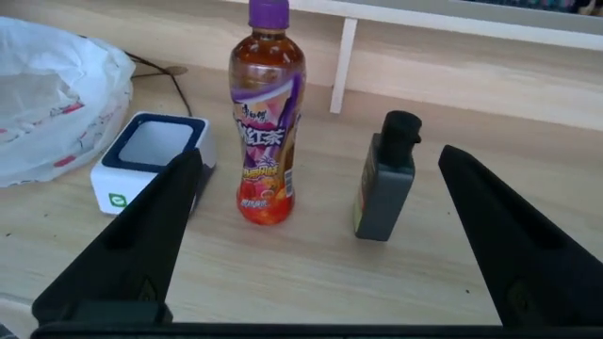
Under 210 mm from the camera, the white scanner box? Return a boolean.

false

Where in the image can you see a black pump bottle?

(x=385, y=184)

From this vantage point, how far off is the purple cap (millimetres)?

211

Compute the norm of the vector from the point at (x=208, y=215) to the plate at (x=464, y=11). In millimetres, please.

no plate in this image

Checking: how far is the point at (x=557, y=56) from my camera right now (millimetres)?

475

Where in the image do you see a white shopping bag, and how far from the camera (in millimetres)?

(x=47, y=94), 493 mm

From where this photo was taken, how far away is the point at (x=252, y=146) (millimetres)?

267

